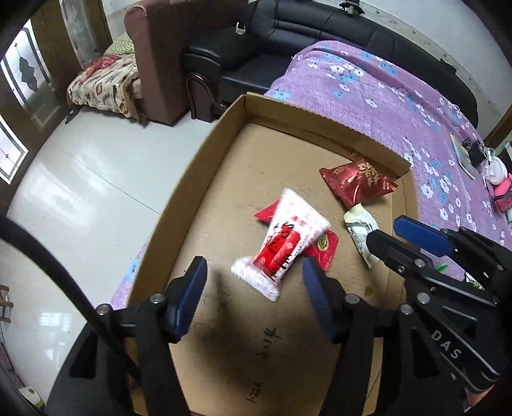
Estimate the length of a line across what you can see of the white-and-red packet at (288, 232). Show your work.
True size ≈ 6.8 cm
Edge pixels: (251, 285), (309, 204)
Size in pixels = sqrt((309 - 251)^2 + (285 - 204)^2) = 100 px
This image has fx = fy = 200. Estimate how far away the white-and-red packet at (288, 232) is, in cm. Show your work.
Depth = focal length * true size / size in pixels = 200 * 6.8 / 100 = 13.6 cm
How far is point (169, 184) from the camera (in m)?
1.042
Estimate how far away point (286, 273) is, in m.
0.144
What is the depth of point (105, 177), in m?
1.046
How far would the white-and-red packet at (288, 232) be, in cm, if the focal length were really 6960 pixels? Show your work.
Depth = focal length * true size / size in pixels = 6960 * 6.8 / 100 = 473.3 cm
